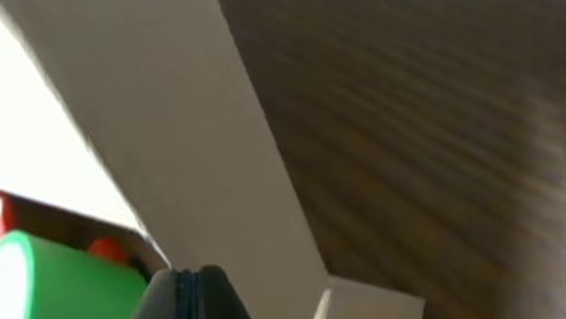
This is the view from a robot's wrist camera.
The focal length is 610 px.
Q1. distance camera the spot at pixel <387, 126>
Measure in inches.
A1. 10

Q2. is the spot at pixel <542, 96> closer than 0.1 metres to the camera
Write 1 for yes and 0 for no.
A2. 0

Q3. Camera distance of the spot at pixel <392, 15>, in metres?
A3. 0.27

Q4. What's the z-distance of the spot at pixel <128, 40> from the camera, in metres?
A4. 0.12

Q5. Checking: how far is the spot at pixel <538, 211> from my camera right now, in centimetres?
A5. 24

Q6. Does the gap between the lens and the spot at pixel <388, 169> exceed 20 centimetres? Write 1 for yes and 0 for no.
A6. 1

